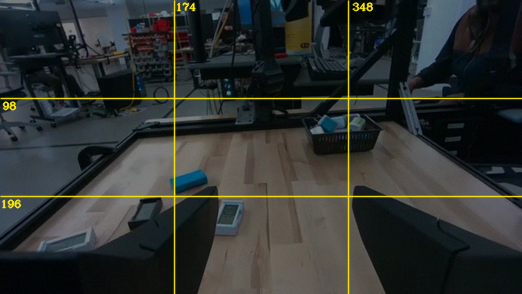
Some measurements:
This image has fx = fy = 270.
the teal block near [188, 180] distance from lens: 19 in
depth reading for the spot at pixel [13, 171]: 103 in
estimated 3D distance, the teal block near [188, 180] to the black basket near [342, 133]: 13 in
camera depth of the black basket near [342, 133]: 21 in
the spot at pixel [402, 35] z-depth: 26 in
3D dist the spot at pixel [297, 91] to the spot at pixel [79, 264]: 41 in
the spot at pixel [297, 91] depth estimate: 41 in
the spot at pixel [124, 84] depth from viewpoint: 154 in
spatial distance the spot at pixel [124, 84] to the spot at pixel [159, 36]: 42 in
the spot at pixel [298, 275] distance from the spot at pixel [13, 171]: 135 in
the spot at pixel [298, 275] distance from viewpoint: 12 in
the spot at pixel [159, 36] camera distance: 172 in
